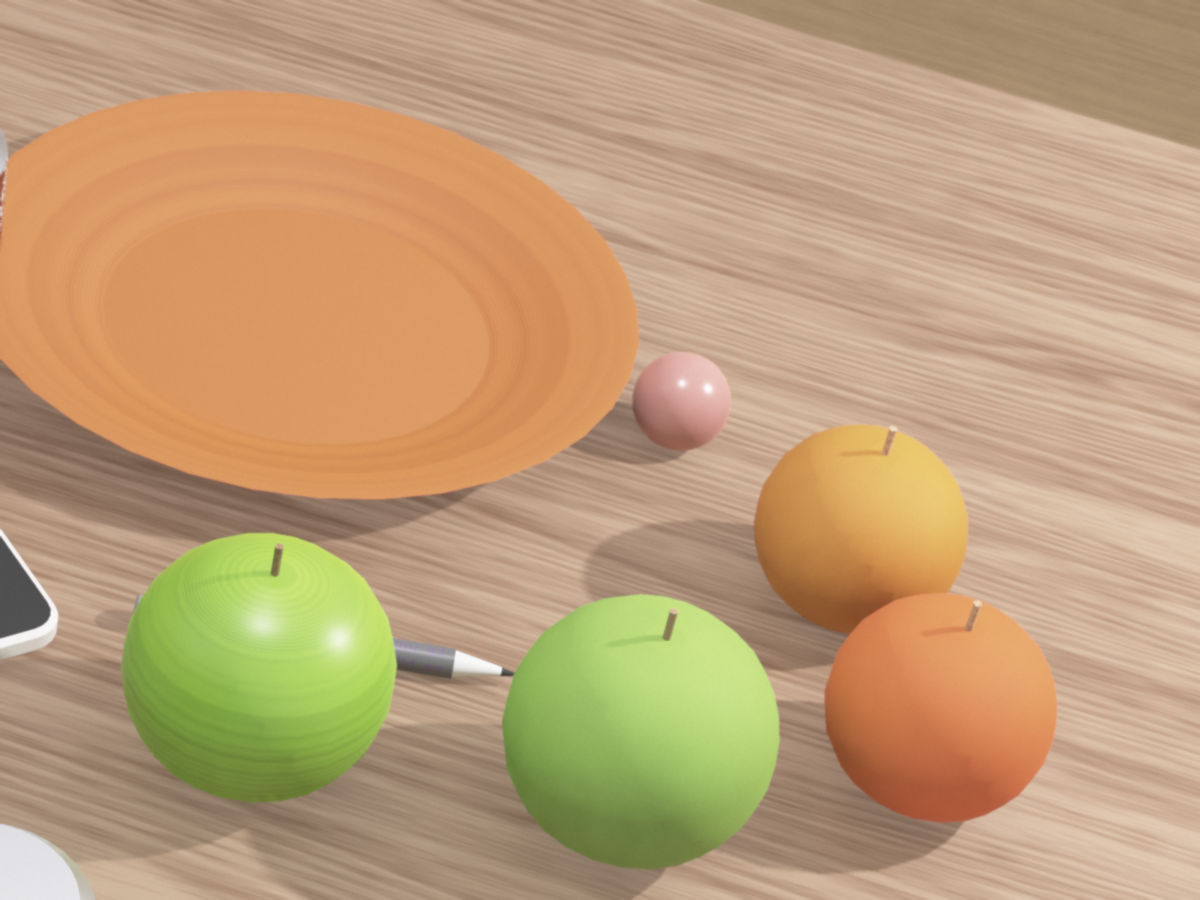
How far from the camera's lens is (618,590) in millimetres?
954

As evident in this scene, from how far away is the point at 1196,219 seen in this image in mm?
1201

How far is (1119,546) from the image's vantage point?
102.3cm

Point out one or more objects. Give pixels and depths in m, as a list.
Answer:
- ball (681, 401): 0.994 m

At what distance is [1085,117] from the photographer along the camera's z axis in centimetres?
124.8

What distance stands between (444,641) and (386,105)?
0.303m

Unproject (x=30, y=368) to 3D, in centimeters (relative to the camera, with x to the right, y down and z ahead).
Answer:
(-18.2, -2.6, 95.1)

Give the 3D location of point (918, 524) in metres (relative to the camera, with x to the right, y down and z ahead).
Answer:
(0.099, 0.023, 0.922)

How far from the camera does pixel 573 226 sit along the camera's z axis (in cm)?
107.3

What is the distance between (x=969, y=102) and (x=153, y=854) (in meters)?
0.558

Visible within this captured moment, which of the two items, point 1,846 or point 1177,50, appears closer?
point 1,846

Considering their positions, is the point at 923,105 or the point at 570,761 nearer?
the point at 570,761

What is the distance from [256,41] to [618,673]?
0.437m

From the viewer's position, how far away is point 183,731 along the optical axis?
0.813 m

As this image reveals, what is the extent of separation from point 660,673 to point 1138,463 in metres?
0.305

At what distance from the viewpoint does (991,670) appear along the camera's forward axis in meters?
0.863

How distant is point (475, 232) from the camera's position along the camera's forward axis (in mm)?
1077

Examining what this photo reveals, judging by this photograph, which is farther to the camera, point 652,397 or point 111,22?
point 111,22
